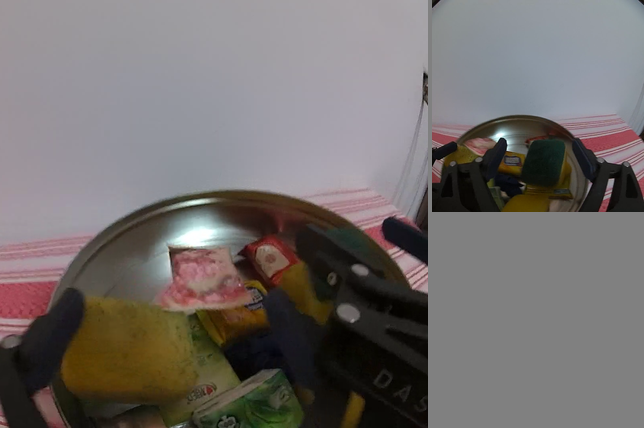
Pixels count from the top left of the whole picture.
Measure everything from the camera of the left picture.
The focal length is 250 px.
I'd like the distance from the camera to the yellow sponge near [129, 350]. approx. 0.099 m
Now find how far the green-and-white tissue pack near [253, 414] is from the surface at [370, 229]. approx. 0.323 m
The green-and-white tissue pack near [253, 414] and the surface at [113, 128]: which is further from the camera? the surface at [113, 128]
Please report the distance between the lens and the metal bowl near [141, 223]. approx. 0.213 m
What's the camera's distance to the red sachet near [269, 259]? approx. 0.222 m
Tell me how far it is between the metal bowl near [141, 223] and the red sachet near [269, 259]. approx. 0.121 m
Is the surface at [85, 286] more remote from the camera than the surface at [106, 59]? no
